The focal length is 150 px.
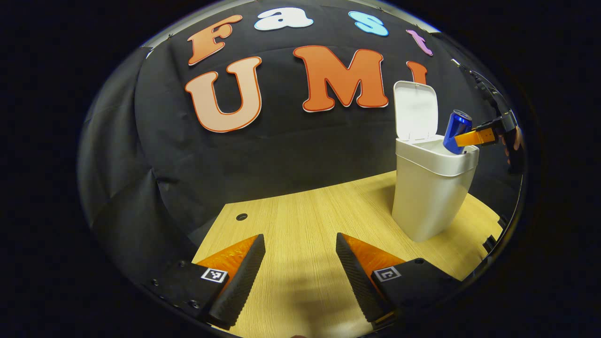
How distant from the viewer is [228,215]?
0.597 meters

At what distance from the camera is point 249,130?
483 millimetres

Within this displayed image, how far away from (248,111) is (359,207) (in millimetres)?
556

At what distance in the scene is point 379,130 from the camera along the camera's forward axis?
1.790 ft

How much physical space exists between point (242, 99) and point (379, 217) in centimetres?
65.1

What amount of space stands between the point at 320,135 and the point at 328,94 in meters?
0.176

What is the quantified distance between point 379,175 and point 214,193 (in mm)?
794

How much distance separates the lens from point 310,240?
0.427 m

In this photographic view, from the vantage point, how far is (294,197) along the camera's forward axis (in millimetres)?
654

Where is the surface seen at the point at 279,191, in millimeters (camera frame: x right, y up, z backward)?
(-86, -91, -641)

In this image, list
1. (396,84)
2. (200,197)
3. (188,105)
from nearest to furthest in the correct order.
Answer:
(396,84), (188,105), (200,197)

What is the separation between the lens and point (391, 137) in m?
0.569

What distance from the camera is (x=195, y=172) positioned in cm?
51.0

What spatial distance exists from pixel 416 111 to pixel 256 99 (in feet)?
1.658

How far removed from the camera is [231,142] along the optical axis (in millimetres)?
496

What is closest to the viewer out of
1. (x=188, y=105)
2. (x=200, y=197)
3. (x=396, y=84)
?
(x=396, y=84)

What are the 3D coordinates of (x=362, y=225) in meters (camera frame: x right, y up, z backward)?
(0.211, -0.196, -0.441)

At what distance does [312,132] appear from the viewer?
52.4 centimetres

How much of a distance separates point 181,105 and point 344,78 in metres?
0.616

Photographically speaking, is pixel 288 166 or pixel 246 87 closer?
pixel 246 87

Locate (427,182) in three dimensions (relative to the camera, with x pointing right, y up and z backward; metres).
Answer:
(0.279, -0.023, -0.237)

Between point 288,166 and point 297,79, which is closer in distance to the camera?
point 297,79

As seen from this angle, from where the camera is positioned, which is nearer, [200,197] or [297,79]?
[297,79]
